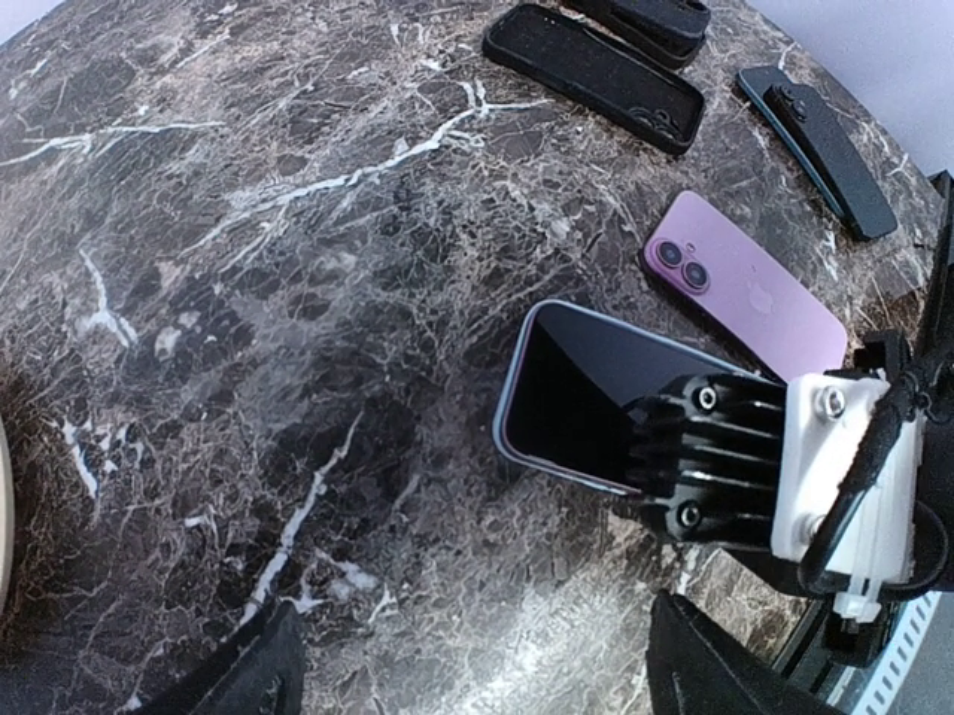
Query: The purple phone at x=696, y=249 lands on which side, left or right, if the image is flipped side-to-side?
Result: left
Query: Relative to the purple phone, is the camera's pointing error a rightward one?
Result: no
